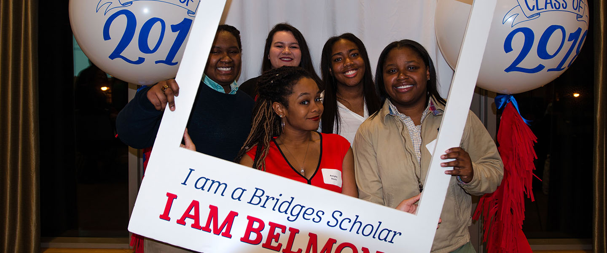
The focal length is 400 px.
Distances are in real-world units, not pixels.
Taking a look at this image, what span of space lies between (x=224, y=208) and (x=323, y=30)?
142cm

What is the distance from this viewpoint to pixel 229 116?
1479mm

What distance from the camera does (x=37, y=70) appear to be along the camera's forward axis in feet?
7.82

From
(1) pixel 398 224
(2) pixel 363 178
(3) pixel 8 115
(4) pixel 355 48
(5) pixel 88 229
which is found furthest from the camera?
(5) pixel 88 229

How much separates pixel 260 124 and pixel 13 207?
1874 millimetres

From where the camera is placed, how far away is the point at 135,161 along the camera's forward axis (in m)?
2.55

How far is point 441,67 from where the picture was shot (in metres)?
2.21

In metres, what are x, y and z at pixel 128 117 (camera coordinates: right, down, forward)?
(-0.55, -0.03, 1.25)

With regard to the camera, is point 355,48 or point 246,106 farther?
point 355,48

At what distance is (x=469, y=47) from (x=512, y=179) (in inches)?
33.1

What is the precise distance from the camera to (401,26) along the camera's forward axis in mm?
2174

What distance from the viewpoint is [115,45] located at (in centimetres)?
139

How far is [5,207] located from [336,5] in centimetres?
228

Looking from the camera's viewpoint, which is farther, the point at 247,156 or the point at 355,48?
the point at 355,48

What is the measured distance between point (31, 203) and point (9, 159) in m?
0.29

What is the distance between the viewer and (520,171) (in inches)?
64.2

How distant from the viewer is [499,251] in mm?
1763

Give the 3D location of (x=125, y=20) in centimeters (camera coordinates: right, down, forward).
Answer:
(-61, -36, 136)

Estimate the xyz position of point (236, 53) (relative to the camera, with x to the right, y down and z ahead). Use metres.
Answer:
(-0.26, -0.28, 1.54)

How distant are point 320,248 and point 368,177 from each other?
0.40 meters

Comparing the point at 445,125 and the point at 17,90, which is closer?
the point at 445,125

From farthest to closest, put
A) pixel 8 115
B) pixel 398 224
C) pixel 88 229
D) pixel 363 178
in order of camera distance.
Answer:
1. pixel 88 229
2. pixel 8 115
3. pixel 363 178
4. pixel 398 224

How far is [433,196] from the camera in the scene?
104 centimetres
